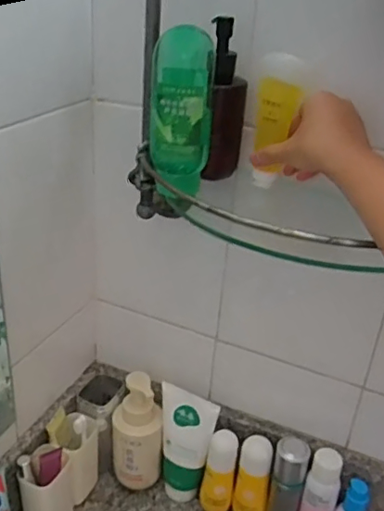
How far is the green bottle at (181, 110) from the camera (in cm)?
54.8
